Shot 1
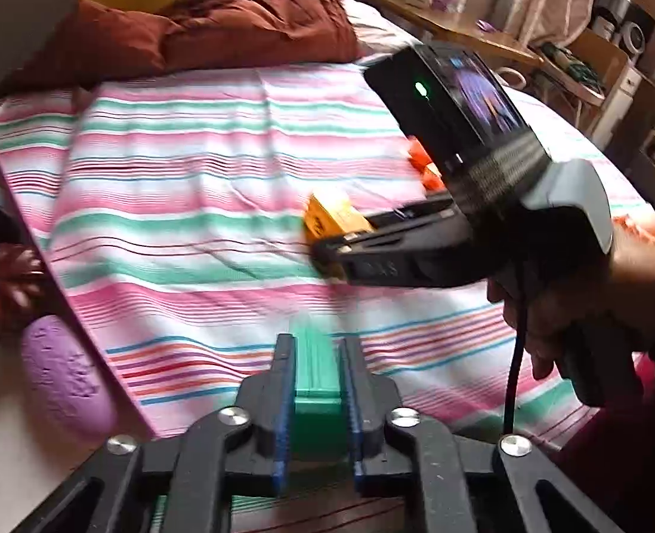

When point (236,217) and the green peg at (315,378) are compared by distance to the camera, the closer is the green peg at (315,378).
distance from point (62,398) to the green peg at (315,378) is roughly twelve centimetres
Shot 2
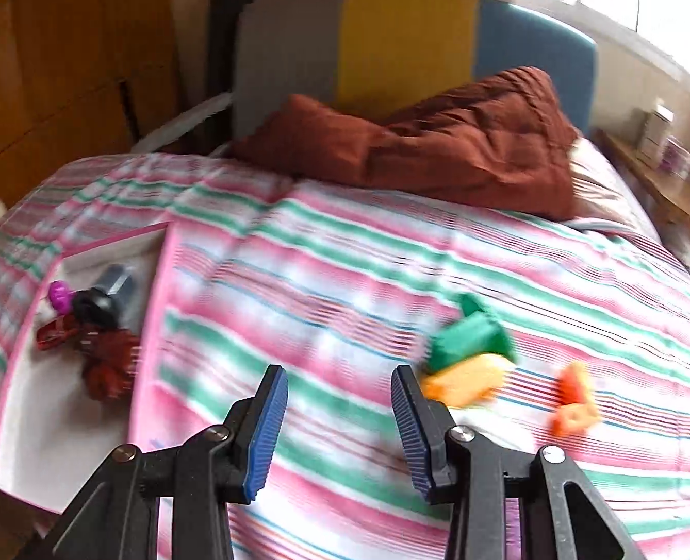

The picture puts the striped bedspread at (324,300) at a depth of twenty-seven centimetres.
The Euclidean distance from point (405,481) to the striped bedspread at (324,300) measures sixteen centimetres.
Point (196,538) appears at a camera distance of four centimetres.
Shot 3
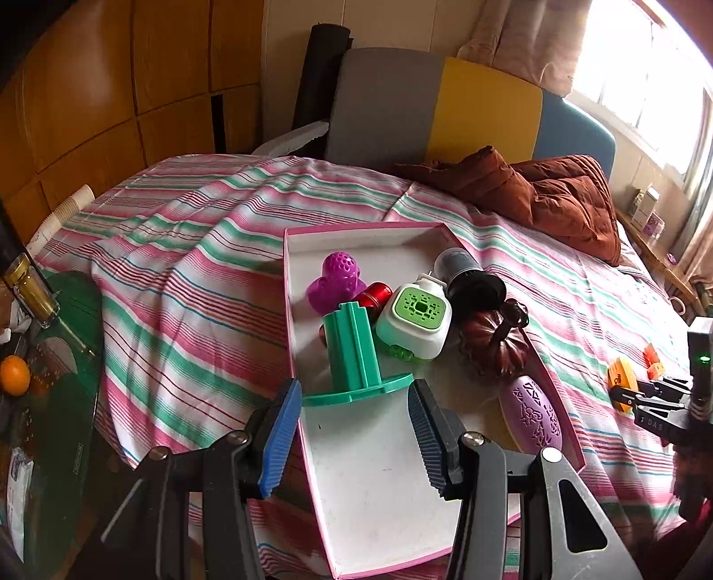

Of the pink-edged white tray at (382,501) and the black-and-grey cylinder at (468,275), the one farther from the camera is the black-and-grey cylinder.
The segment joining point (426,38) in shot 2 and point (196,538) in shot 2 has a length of ninety-five centimetres.
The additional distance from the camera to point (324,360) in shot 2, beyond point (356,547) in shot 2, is nine centimetres.
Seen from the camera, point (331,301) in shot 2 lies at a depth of twenty-seven centimetres.
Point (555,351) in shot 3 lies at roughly twenty-three centimetres from the camera.
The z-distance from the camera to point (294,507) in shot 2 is sixteen centimetres.
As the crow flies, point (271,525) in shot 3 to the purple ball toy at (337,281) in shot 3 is nineteen centimetres.
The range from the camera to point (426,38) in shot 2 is sixty-four centimetres.
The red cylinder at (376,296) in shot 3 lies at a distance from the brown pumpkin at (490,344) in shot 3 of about ten centimetres.
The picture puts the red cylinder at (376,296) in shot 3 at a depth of twenty-two centimetres.
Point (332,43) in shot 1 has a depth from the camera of forty-eight centimetres.
